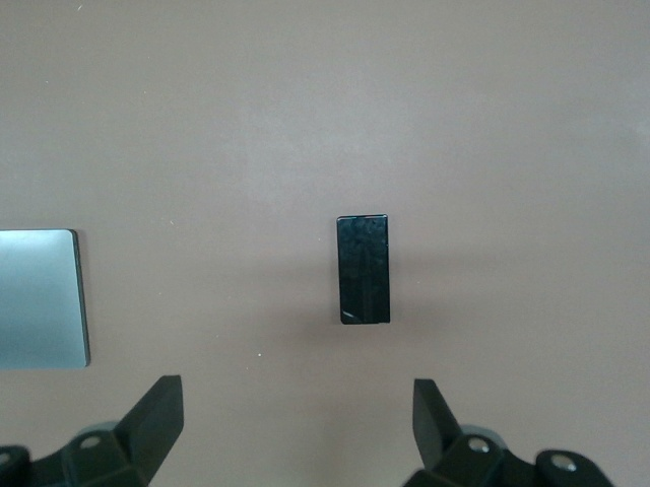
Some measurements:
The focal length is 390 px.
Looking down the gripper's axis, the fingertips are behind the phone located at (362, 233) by 40 centimeters.
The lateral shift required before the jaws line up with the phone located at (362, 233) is 6 centimeters to the right.
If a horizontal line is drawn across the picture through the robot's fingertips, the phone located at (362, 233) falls above it.
